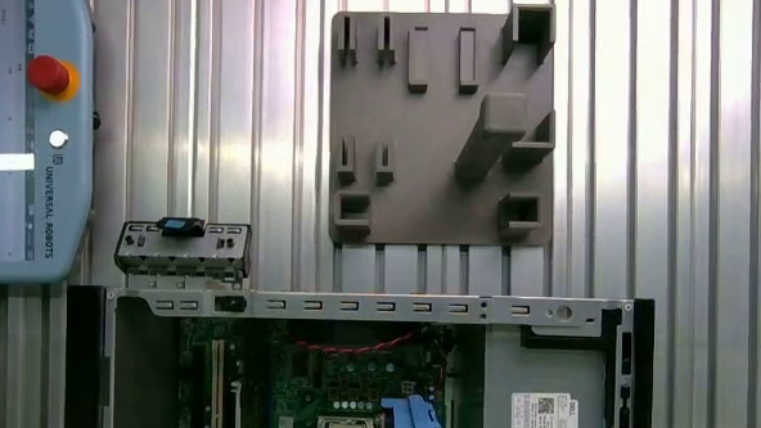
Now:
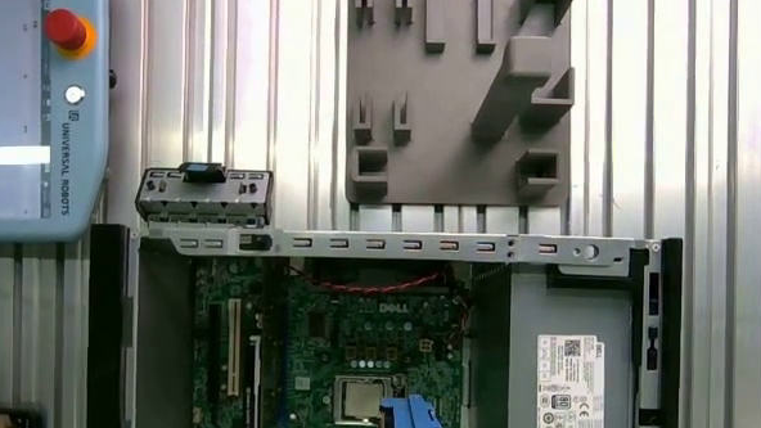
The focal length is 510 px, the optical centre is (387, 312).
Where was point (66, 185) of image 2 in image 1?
[50, 229]
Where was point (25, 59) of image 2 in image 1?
[9, 103]
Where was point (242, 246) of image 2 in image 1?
[217, 307]
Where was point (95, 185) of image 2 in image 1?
[79, 229]
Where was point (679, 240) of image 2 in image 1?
[652, 296]
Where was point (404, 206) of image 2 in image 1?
[387, 246]
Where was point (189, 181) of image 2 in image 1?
[168, 235]
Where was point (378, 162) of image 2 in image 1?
[360, 204]
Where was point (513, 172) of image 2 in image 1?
[496, 212]
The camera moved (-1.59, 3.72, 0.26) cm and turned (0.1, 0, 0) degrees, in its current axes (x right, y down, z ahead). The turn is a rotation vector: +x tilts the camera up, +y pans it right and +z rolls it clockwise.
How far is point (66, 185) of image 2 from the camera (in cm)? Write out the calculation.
Match in image 1: (50, 229)
Lens distortion: small
Corrected for the turn = (50, 229) rotated by (-0.1, 0, 0) degrees = (50, 230)
Disparity in y = 230 - 185 = 45 px
Pixels from centre = 230 - 312 = -82 px
Depth = (focal length × move down - pixels from centre × move ahead) / disparity = (510 × 3.72 - (-82) × 0.26) / 45 = (1897.2 - (-21.32)) / 45 = 1918.52 / 45 = 42.6 cm
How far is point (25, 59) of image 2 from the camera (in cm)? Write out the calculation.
Match in image 1: (9, 103)
Lens distortion: small
Corrected for the turn = (9, 103) rotated by (-0.1, 0, 0) degrees = (9, 104)
Disparity in y = 104 - 59 = 45 px
Pixels from centre = 104 - 312 = -208 px
Depth = (focal length × move down - pixels from centre × move ahead) / disparity = (510 × 3.72 - (-208) × 0.26) / 45 = (1897.2 - (-54.08)) / 45 = 1951.28 / 45 = 43.4 cm
